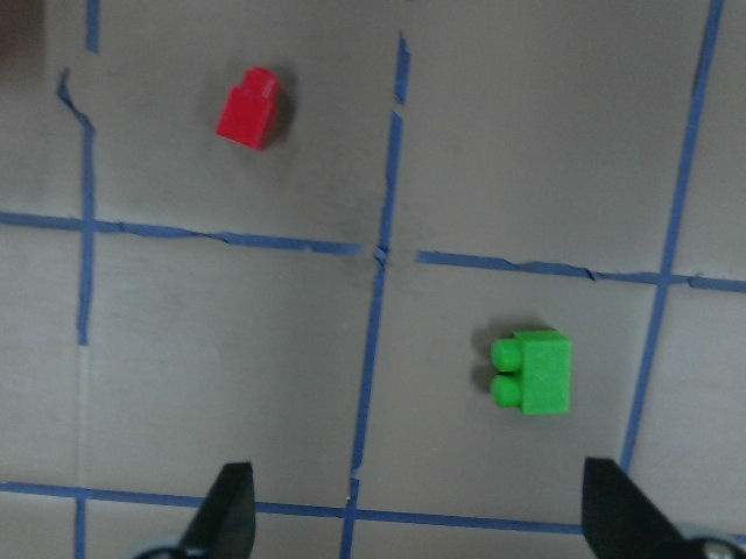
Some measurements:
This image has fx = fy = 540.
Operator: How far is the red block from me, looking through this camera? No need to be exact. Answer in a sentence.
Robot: The red block sits about 395 mm away.
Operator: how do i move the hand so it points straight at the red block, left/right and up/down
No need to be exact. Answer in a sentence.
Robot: The move is 106 mm to the left and 147 mm up.
